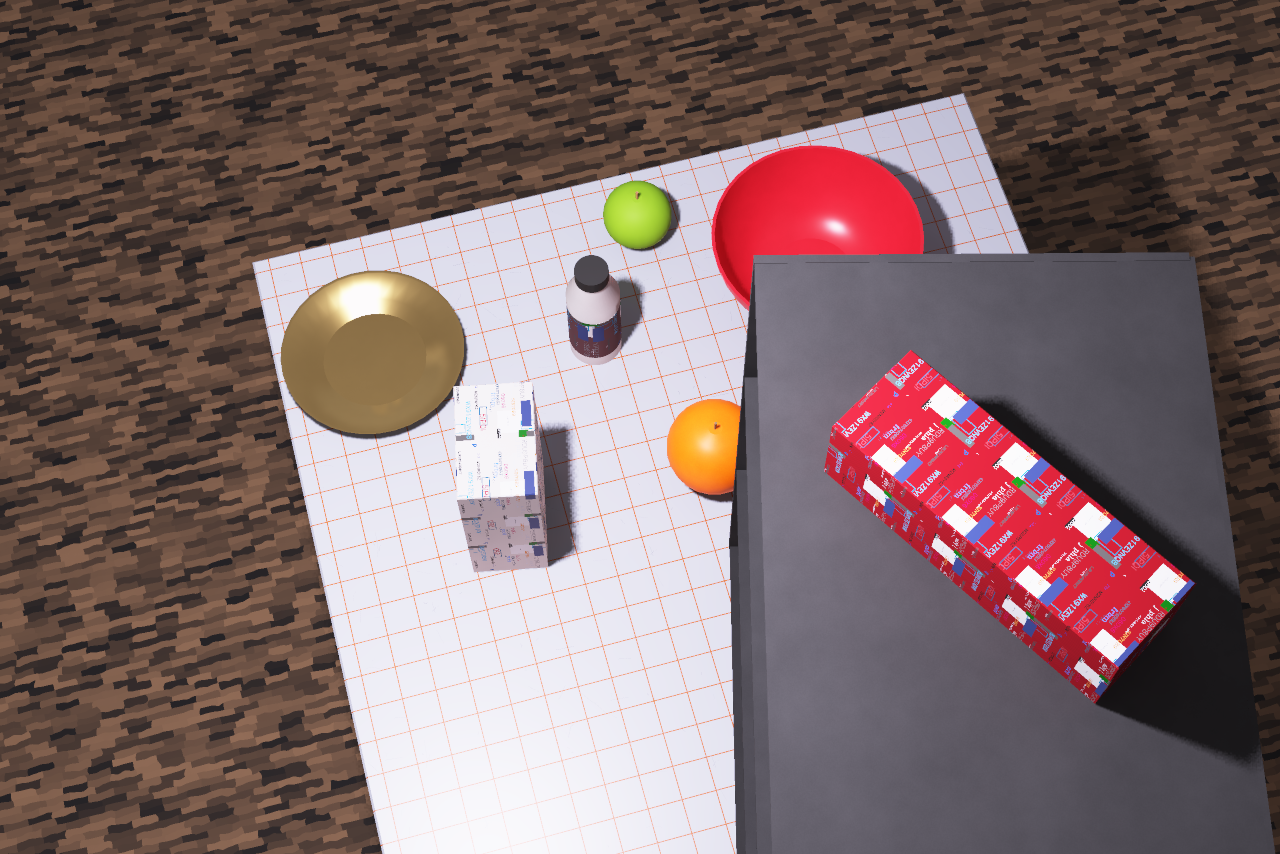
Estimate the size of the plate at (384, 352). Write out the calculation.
Actual span ≈ 16.5 cm
Edges: (281, 352), (463, 352)
Apparent span = 463 - 281 = 182 px
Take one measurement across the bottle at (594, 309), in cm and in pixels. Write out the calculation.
Actual span ≈ 4.6 cm
Edges: (567, 311), (620, 309)
Apparent span = √((620 - 567)² + (311 - 309)²) = 53 px
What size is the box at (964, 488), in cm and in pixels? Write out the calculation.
Actual span ≈ 21.6 cm
Edges: (860, 399), (1147, 645)
Apparent span = √((1147 - 860)² + (645 - 399)²) = 378 px
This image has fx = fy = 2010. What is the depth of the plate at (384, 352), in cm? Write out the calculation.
Distance = focal length · actual span / apparent span = 2010 · 16.5 / 182 = 182.2 cm
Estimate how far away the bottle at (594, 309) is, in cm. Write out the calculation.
Distance = focal length · actual span / apparent span = 2010 · 4.6 / 53 = 174.5 cm
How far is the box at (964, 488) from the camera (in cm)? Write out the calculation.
Distance = focal length · actual span / apparent span = 2010 · 21.6 / 378 = 114.9 cm
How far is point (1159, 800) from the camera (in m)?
1.15
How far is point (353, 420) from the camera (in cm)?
179.6
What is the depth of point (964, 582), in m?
1.19
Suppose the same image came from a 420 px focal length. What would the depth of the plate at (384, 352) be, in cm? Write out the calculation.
Distance = focal length · actual span / apparent span = 420 · 16.5 / 182 = 38.1 cm
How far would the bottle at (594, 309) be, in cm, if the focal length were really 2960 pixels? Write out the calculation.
Distance = focal length · actual span / apparent span = 2960 · 4.6 / 53 = 256.9 cm
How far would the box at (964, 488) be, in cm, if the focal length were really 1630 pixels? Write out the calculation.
Distance = focal length · actual span / apparent span = 1630 · 21.6 / 378 = 93.1 cm
